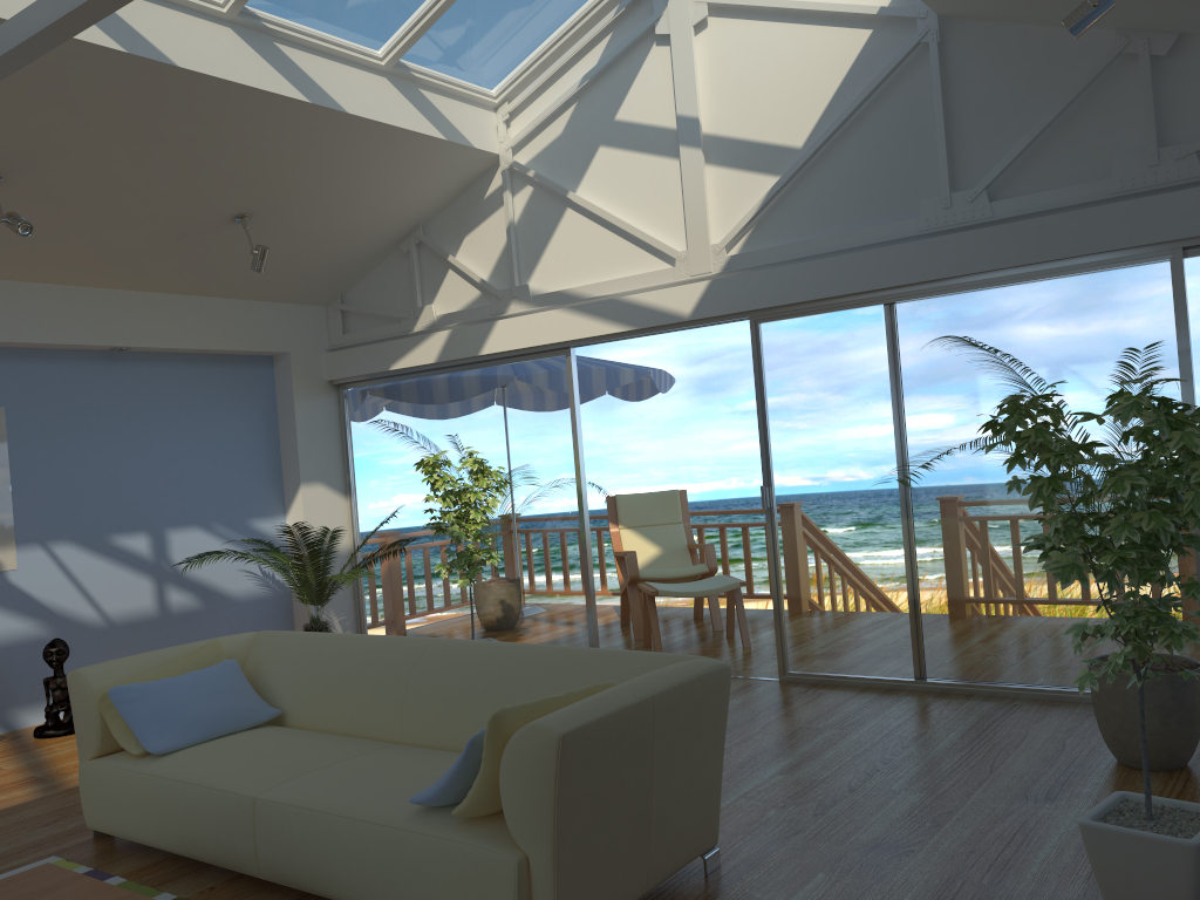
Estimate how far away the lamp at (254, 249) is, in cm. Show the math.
Edge pixels: (243, 213), (263, 272)
True span ≈ 36.8 cm
Apparent span = √((263 - 243)² + (272 - 213)²) = 62 px
Focal length ≈ 1040 px
Distance from the camera = focal length · true span / apparent span = 1040 · 36.8 / 62 = 617.3 cm
